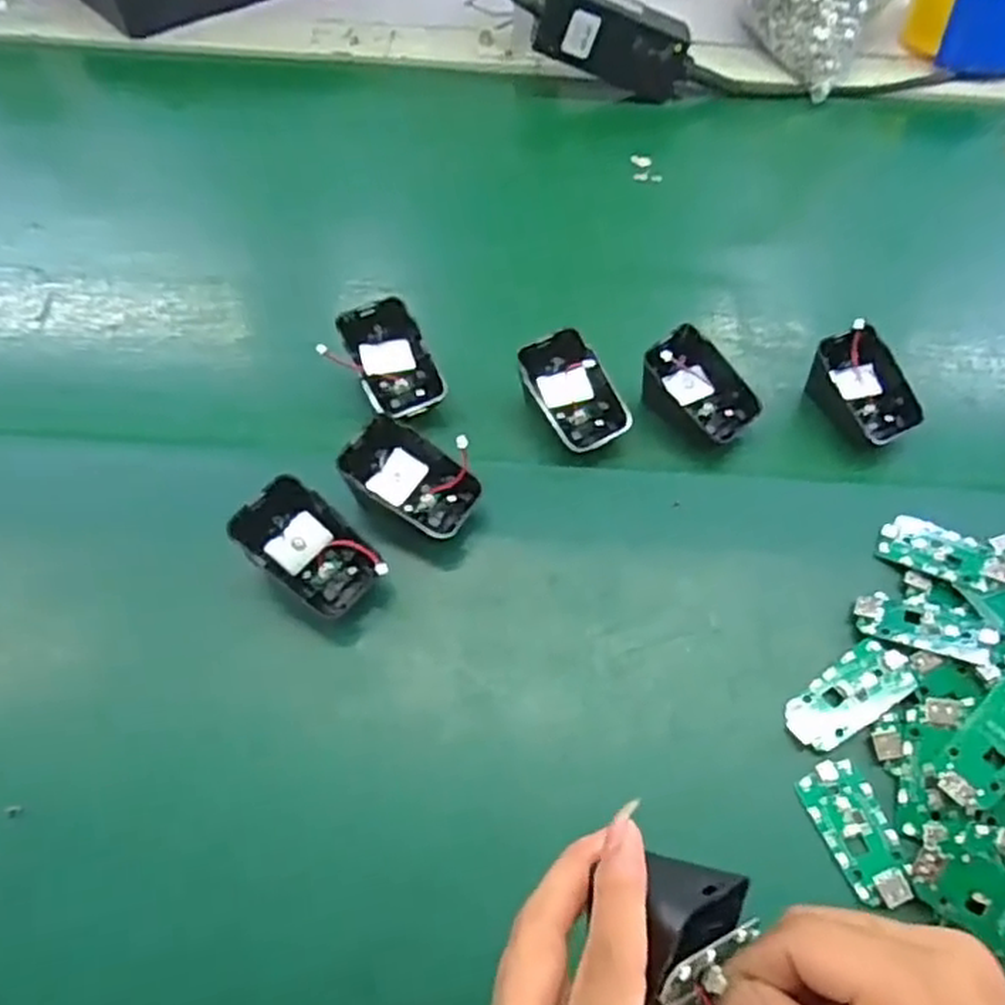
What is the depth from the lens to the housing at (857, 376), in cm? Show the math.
Edges: (824, 338), (891, 443)
Actual size across the line of sight ≈ 7.3 cm
Apparent size = sqrt((891 - 824)^2 + (443 - 338)^2) = 125 px
Focal length ≈ 790 px
Depth = focal length * actual size / apparent size = 790 * 7.3 / 125 = 46.1 cm
